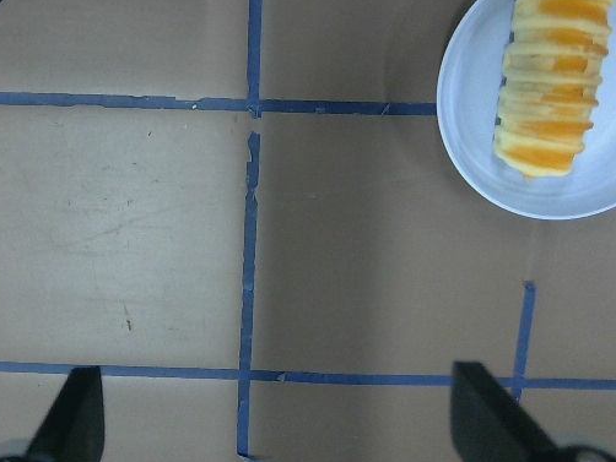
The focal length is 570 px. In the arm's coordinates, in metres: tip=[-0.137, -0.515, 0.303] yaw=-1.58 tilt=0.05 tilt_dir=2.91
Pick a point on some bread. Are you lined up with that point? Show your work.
Bread: at (555, 74)
Spot straight below the gripper: (249, 182)
Offset right in the picture ≈ 0.213 m
Offset up in the picture ≈ 0.082 m
Picture right, in the arm's axes = (cos(yaw), sin(yaw)) = (cos(-1.58), sin(-1.58)) = (-0.009, -1.000)
Picture up, in the arm's axes = (-sin(yaw), cos(yaw)) = (1.000, -0.009)
Move = offset right × picture right + offset up × picture up = 0.213 × (-0.009, -1.000) + 0.082 × (1.000, -0.009) = (0.080, -0.214) m
Target = tip + move = (-0.137, -0.515) + (0.080, -0.214) = (-0.057, -0.729) m
Length of the move = √(0.080² + (-0.214)²) = 0.228 m
Lined up (within 0.02 m)? 0.228 ≥ 0.02, so no
